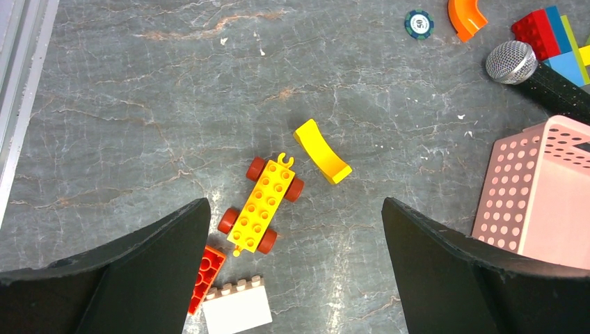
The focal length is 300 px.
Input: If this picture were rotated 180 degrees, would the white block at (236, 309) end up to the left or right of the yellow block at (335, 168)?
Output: right
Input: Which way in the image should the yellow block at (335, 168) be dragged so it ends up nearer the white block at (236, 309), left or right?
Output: left
